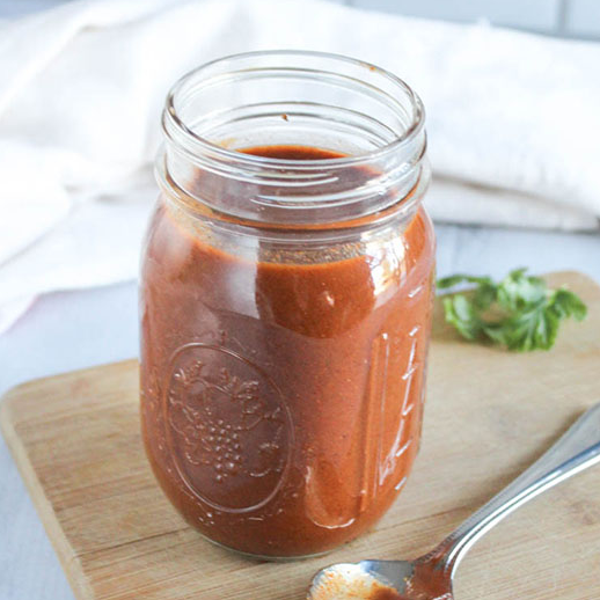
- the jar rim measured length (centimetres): 6.9
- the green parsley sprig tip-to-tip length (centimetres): 4.9
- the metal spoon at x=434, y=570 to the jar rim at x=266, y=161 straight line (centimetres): 13.0
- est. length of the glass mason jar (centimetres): 13.5
